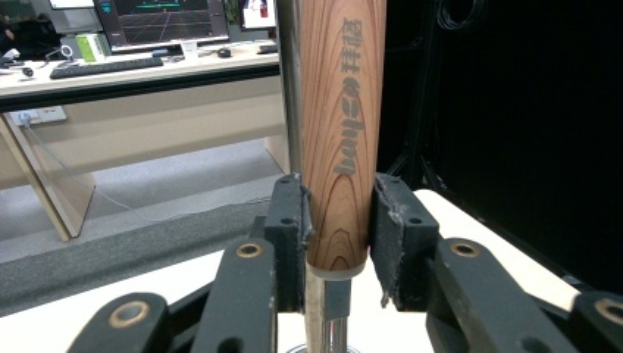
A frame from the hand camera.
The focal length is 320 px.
Could you work out the distance between pixel (102, 161) and pixel (476, 191) in feet? Leave out the unit.
=> 5.5
Tell me: pixel (335, 155) or pixel (266, 199), which is nearer the camera?
=> pixel (335, 155)
I'm trying to figure out how much farther back pixel (476, 191) is than pixel (362, 277). Any idea in feet? Leave out the unit.
=> 2.6
What's the z-distance of pixel (102, 161) from the camera in feet? Leave out the unit.
=> 4.9
How far away from the viewer does pixel (179, 134) sit in feet? Leave out the unit.
=> 5.2
From this vantage point, how far off is pixel (240, 109) in feet? Leave out the unit.
=> 5.4
